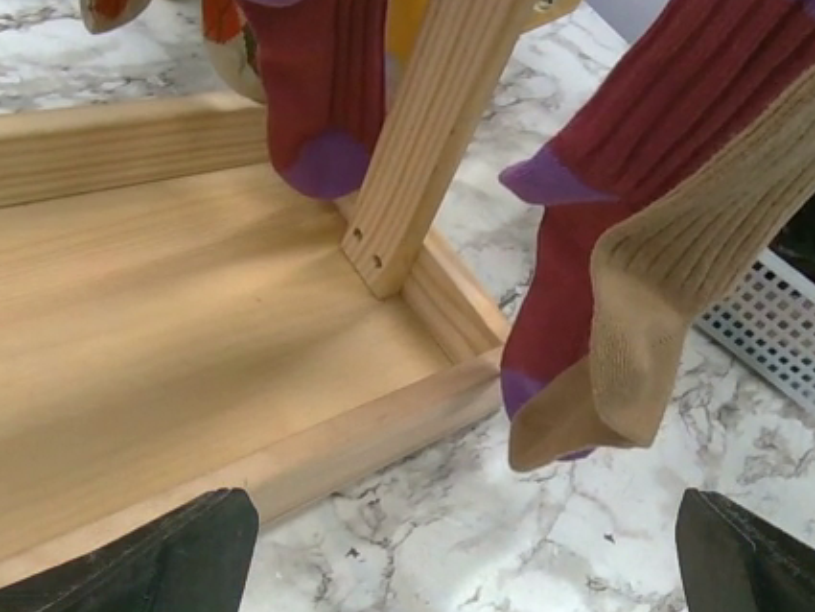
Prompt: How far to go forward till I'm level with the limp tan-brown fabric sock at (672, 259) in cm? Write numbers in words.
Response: nine centimetres

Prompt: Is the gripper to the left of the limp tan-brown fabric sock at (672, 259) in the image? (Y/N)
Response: Y

